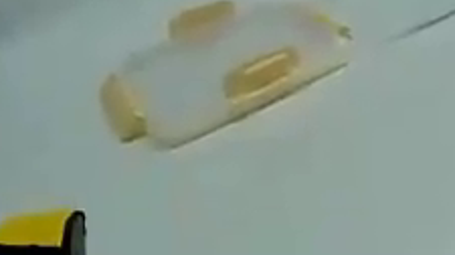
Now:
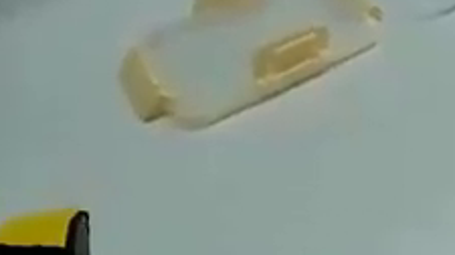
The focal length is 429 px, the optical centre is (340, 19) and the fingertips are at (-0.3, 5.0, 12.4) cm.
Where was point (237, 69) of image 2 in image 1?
[211, 90]
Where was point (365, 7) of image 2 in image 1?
[335, 27]
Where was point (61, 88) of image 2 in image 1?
[45, 111]
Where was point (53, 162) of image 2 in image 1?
[39, 180]
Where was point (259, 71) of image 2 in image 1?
[232, 91]
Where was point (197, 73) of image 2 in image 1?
[172, 95]
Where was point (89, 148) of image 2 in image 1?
[72, 167]
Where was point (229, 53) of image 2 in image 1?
[203, 75]
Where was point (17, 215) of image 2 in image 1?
[12, 216]
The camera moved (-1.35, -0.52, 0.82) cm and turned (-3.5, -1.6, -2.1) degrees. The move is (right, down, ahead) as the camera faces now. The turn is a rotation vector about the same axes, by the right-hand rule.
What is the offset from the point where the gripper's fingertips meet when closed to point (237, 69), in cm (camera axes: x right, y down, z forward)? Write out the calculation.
In image 1: (211, 90)
Lens distortion: too large to triangulate
Depth ≈ 28.9 cm
Right of the camera ≈ -7.1 cm
Down from the camera ≈ 3.4 cm
Offset = (right, down, depth) - fingertips = (-7.1, 3.4, 28.9) - (-0.3, 5.0, 12.4) = (-6.8, -1.6, 16.5) cm
Between the fingers? no
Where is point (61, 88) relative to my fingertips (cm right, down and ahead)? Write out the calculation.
In image 1: (45, 111)
Lens distortion: too large to triangulate
Depth ≈ 26.9 cm
Right of the camera ≈ -20.9 cm
Down from the camera ≈ 5.1 cm
Offset = (right, down, depth) - fingertips = (-20.9, 5.1, 26.9) - (-0.3, 5.0, 12.4) = (-20.6, 0.1, 14.5) cm
Between the fingers? no
